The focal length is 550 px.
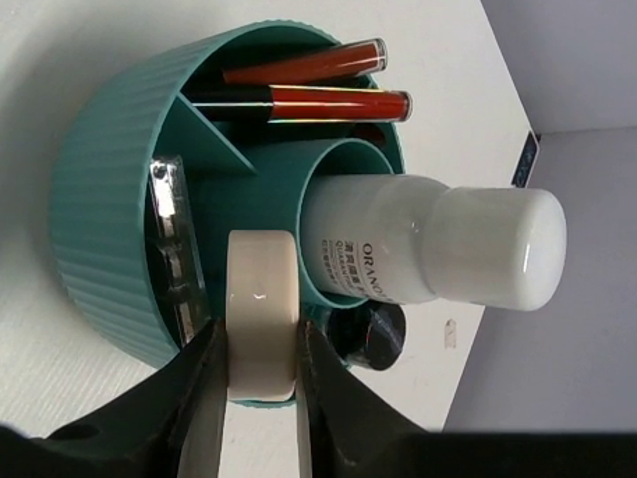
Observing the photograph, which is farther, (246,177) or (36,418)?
(36,418)

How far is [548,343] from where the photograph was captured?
21.88 inches

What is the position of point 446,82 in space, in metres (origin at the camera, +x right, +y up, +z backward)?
(0.110, 0.135, -0.487)

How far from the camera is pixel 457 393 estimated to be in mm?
573

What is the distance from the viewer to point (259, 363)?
0.137 m

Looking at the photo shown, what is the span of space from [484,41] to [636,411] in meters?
0.364

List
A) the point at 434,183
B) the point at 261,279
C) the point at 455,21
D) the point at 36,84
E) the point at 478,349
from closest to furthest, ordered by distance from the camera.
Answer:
the point at 261,279 → the point at 434,183 → the point at 36,84 → the point at 455,21 → the point at 478,349

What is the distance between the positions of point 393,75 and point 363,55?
0.216 metres

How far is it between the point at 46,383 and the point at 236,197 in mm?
126

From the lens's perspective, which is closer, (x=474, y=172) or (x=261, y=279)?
(x=261, y=279)

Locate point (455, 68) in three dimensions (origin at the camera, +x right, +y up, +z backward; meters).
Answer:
(0.120, 0.150, -0.499)

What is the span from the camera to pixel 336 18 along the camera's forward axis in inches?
14.56

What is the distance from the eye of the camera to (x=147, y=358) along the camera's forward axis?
0.198 m

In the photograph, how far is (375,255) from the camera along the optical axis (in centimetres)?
17.4

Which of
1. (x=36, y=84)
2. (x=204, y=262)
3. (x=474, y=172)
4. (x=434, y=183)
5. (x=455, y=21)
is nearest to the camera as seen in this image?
(x=434, y=183)

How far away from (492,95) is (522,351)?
0.854ft

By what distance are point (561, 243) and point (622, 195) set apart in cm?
51.3

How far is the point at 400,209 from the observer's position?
0.173 meters

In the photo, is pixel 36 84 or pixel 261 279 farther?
pixel 36 84

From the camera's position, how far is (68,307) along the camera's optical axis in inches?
9.41

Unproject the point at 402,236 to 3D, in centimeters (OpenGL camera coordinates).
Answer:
(2.5, 0.1, -17.0)

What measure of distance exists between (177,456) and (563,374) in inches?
20.81

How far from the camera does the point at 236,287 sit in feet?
0.448
